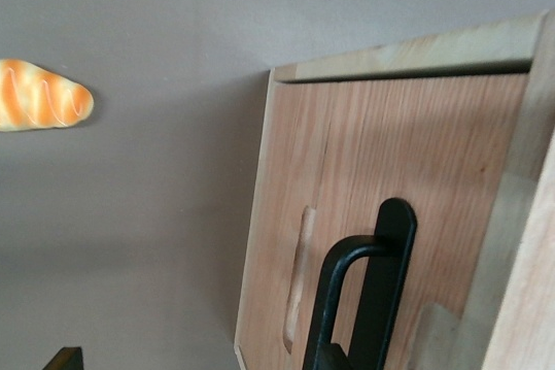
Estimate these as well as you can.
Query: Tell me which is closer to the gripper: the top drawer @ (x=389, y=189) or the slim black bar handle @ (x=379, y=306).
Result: It's the slim black bar handle that's closer.
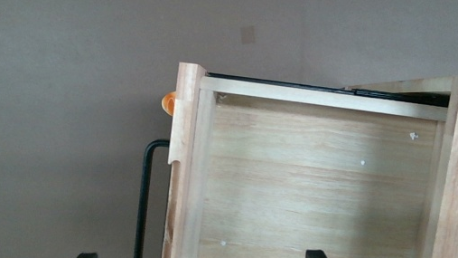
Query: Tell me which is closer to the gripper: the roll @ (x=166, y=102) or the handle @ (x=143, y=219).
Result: It's the handle that's closer.
